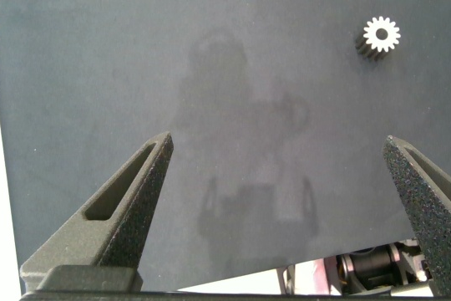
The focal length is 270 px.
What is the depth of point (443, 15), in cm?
34.1
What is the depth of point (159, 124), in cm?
31.7
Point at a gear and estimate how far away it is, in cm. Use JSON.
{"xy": [377, 41], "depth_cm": 30.7}
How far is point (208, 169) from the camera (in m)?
0.314
